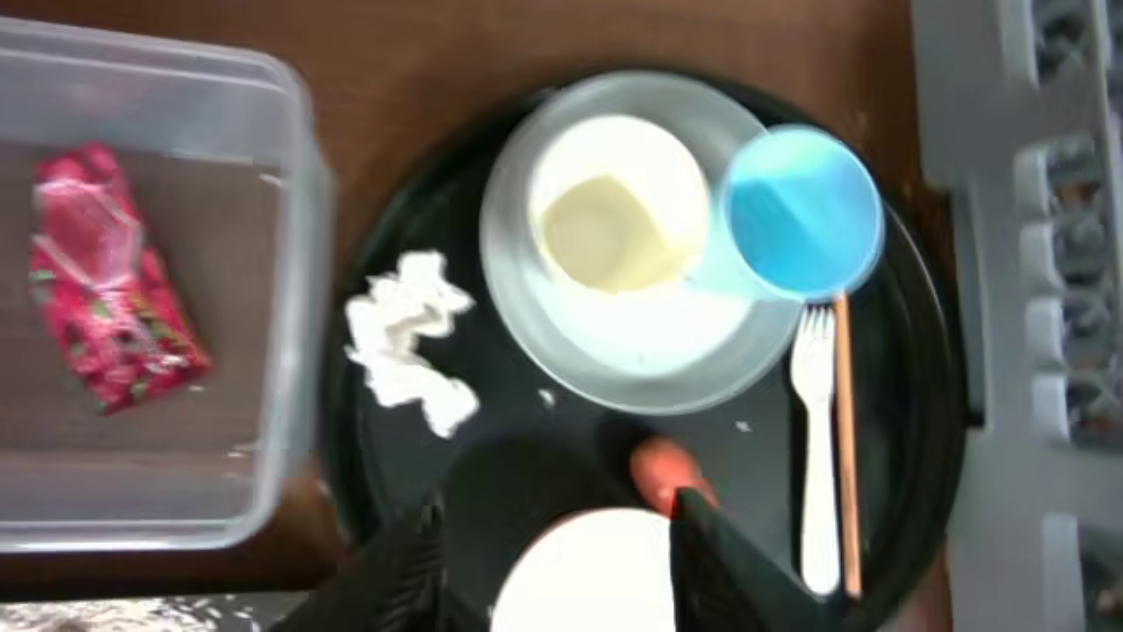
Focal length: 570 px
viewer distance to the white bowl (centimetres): 29
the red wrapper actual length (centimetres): 13
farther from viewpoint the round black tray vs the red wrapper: round black tray
